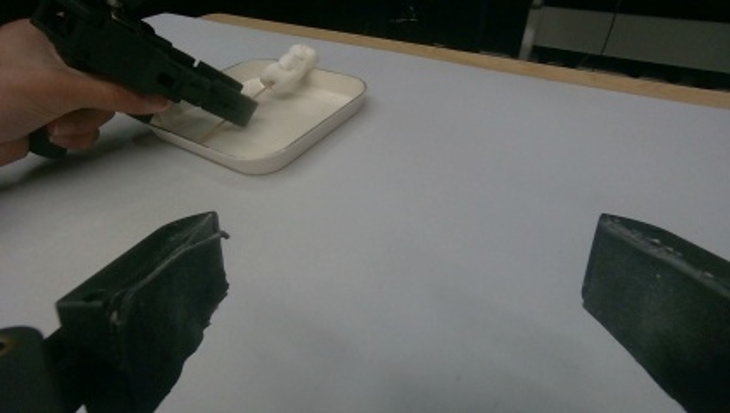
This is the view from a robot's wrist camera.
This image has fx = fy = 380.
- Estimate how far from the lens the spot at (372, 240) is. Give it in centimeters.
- 21.2 cm
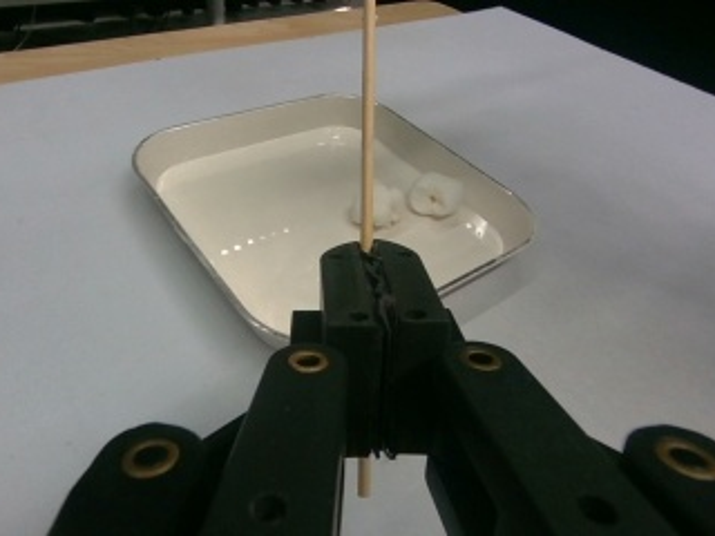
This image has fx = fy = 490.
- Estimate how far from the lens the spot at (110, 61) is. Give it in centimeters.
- 35.9 cm
